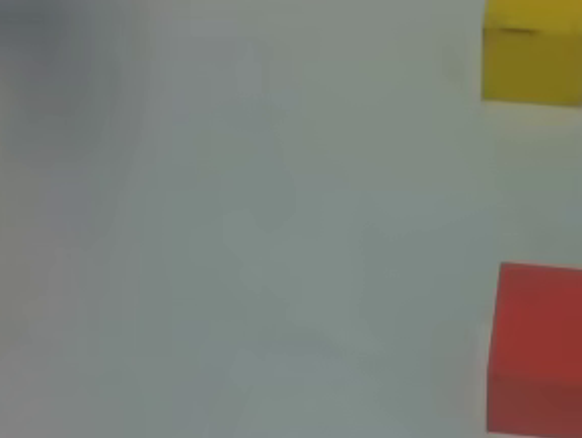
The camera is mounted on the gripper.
real distance the surface at (497, 31) to the surface at (104, 142): 15.6 centimetres.
depth offset the surface at (305, 65) relative to the surface at (250, 363): 8.9 centimetres.
the surface at (343, 163) distance from viewpoint: 47.0 centimetres.
the surface at (497, 31) z-depth: 45.2 centimetres.
the surface at (370, 236) depth estimate: 44.7 centimetres.
